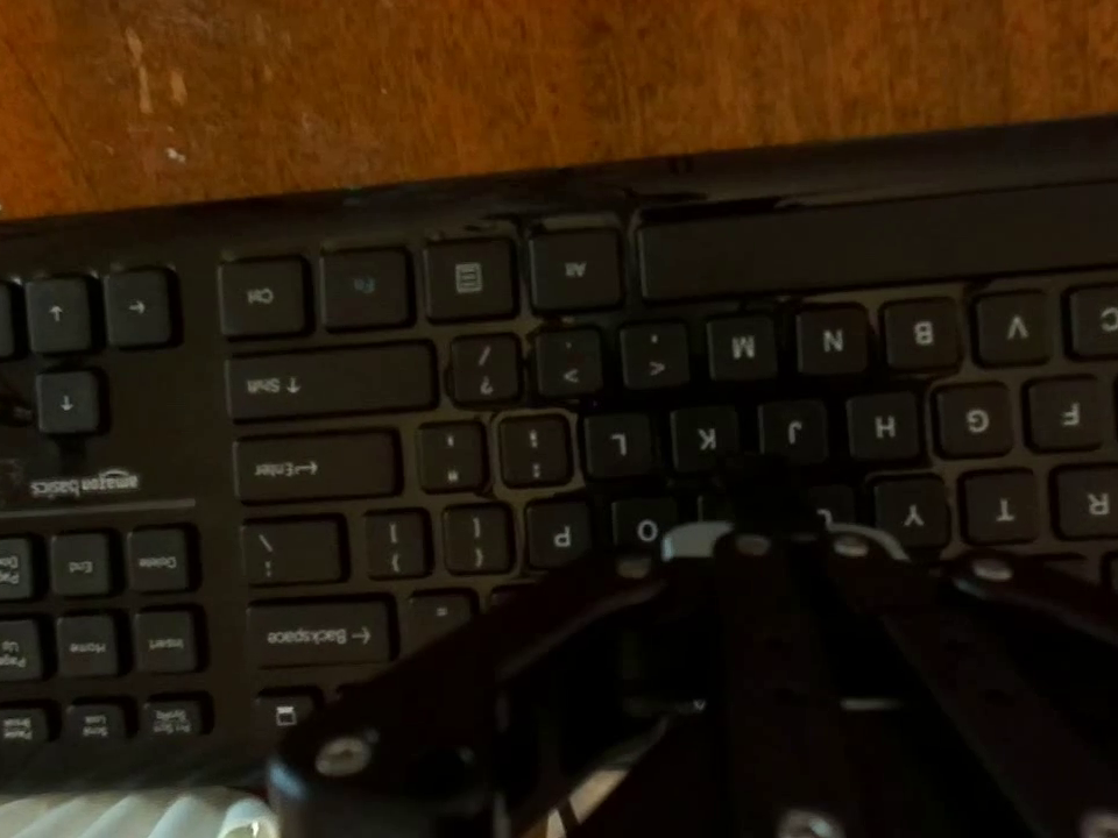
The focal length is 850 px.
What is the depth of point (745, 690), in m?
0.09
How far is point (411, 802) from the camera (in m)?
0.09
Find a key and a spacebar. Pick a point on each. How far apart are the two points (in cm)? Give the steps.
Key: pixel (572, 257), depth ≈ 18.7 cm
Spacebar: pixel (1090, 225), depth ≈ 17.7 cm
Gap in the image plane ≈ 10.8 cm
Depth gap = 18.7 − 17.7 = 1.0 cm
Straight-line distance = √(gap in the image plane² + depth gap²) = √(10.8² + 1.0²) = 10.8 cm
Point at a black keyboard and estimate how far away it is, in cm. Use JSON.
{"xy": [246, 428], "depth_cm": 19.6}
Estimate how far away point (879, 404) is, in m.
0.18
